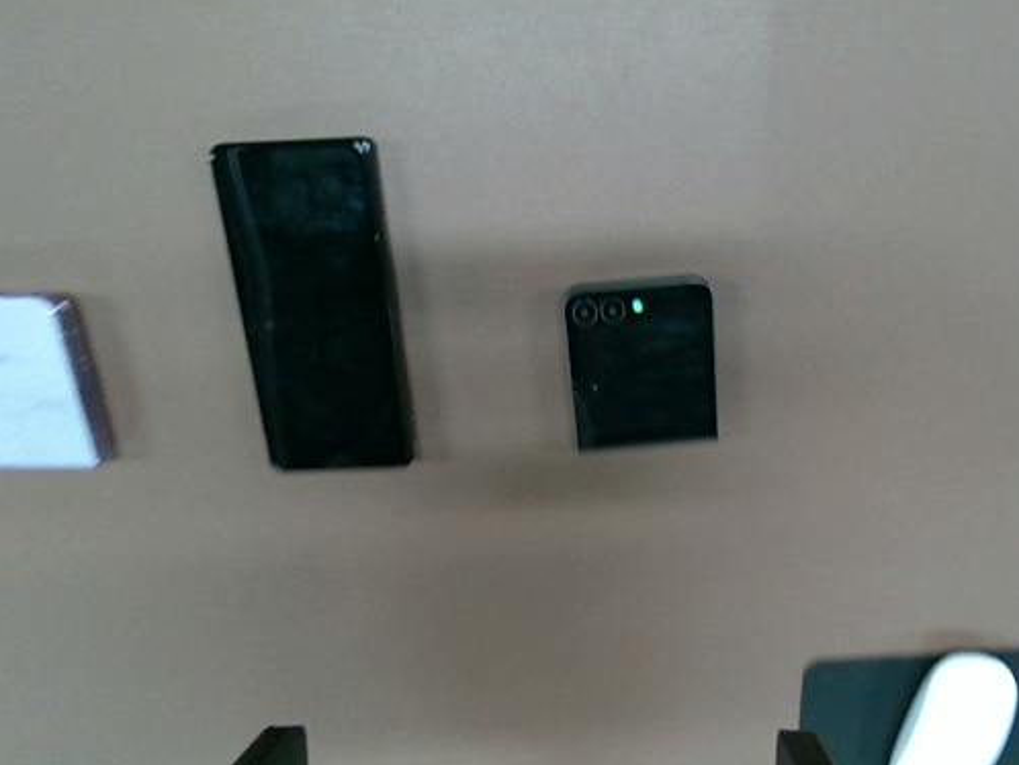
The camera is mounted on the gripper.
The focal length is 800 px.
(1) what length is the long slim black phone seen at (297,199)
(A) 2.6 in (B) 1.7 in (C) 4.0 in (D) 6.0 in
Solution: D
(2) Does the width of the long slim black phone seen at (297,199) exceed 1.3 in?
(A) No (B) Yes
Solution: B
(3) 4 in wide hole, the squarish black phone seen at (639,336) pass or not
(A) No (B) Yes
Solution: B
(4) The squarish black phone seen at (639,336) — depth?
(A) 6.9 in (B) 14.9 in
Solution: B
